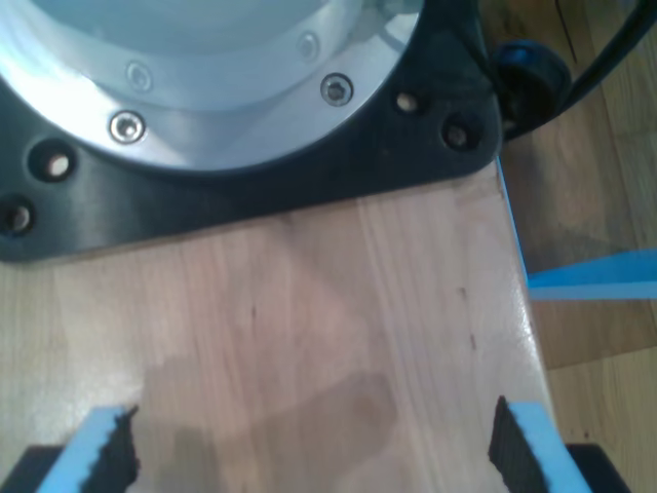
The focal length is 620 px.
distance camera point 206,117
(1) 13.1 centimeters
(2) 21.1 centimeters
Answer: (1)
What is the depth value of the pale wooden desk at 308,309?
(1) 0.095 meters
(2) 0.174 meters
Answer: (2)
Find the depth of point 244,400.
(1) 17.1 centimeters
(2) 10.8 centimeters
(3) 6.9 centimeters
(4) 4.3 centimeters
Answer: (1)
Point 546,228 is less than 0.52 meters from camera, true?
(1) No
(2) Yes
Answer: (1)
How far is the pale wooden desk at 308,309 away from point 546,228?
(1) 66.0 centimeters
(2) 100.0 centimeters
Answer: (2)
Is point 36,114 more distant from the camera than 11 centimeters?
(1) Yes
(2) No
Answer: (1)
